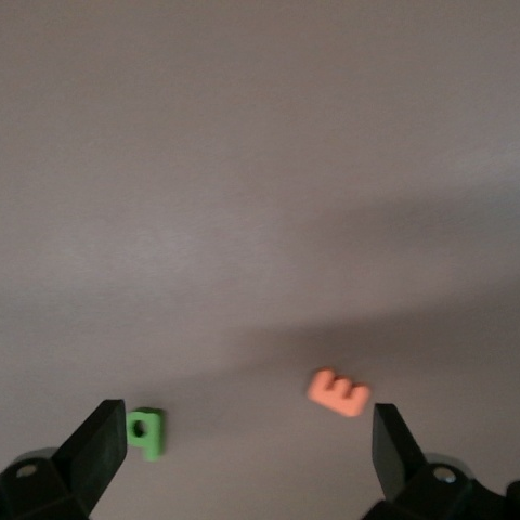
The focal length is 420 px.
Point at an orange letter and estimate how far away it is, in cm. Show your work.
Pixel: (338, 391)
Edges: (311, 380), (365, 405)
Size in the image = √((365 − 311)² + (405 − 380)²) = 60 px
Physical size ≈ 3.7 cm
Distance = focal length × physical size ÷ size in the image = 420 × 3.7 ÷ 60 = 25.9 cm
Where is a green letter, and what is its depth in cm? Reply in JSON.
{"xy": [146, 432], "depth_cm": 27.6}
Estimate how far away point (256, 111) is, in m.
0.260
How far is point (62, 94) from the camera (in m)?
0.271
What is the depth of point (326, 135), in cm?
25.7
